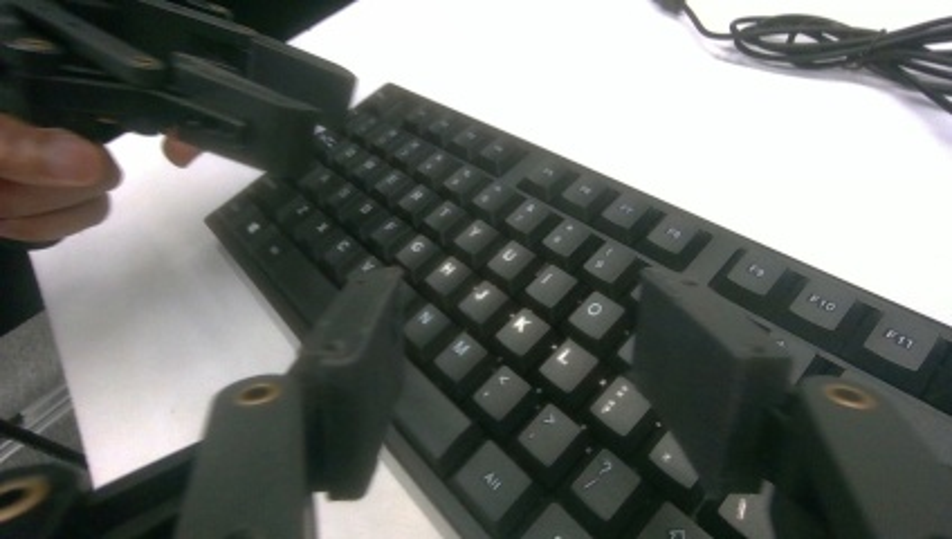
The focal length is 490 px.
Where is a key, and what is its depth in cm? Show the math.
Pixel: (528, 326)
Edge pixels: (507, 347), (538, 317)
Size in the image = sqrt((538 - 507)^2 + (347 - 317)^2) = 43 px
Actual size ≈ 1.4 cm
Depth = focal length * actual size / size in the image = 490 * 1.4 / 43 = 16.0 cm
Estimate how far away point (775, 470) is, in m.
0.067
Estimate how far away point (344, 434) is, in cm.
6.5
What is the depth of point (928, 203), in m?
0.175
